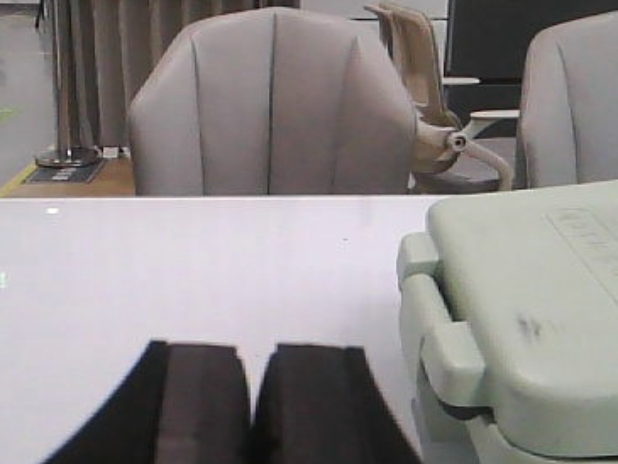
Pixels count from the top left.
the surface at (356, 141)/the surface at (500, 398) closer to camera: the surface at (500, 398)
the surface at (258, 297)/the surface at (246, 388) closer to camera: the surface at (246, 388)
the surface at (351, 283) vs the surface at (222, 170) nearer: the surface at (351, 283)
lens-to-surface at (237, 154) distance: 154.6cm
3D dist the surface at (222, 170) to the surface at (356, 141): 25.8cm
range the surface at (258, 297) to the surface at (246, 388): 57.9cm
